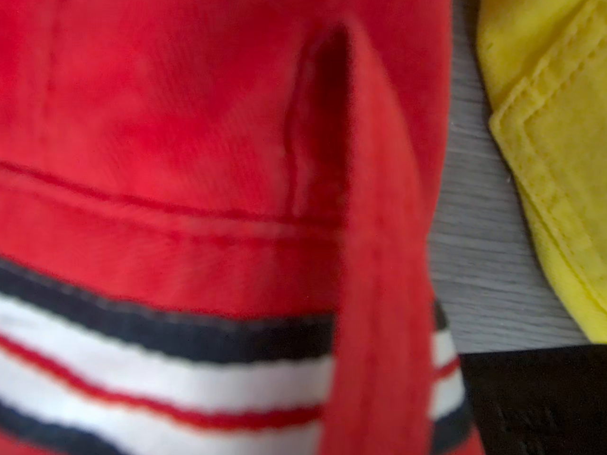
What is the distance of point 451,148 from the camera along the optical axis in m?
0.120

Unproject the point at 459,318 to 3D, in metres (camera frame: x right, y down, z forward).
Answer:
(0.058, 0.032, 0.130)

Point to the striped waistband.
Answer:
[76,344]

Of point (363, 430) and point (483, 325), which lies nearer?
point (363, 430)

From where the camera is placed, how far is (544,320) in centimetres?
13.6

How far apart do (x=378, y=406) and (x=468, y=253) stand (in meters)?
0.077

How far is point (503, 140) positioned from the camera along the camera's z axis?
0.113 meters

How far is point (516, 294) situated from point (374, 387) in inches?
3.53

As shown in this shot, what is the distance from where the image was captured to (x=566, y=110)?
0.100 metres

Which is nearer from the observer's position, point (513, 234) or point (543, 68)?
point (543, 68)

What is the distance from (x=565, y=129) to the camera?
0.336 feet

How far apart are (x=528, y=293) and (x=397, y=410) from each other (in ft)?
0.297

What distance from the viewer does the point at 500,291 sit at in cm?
13.2

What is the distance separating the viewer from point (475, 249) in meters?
0.128

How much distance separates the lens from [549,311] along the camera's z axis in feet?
0.444

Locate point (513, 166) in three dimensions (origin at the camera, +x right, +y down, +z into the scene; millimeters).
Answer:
(70, -20, 115)

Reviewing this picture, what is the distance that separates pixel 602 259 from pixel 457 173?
0.049 meters

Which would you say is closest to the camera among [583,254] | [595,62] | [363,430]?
[363,430]
